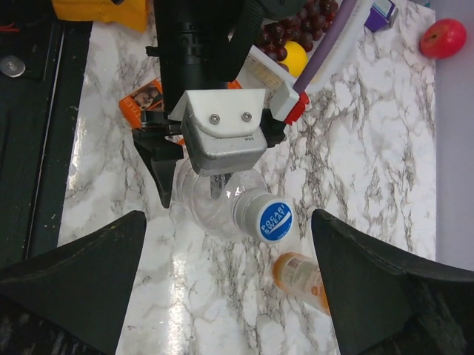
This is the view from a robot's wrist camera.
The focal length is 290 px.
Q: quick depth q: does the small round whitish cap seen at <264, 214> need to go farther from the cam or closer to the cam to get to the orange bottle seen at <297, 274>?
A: farther
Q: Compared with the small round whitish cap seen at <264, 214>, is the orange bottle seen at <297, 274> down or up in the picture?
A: down
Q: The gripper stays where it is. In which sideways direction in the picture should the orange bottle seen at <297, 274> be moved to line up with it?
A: left
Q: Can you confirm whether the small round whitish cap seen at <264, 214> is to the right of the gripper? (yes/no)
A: yes
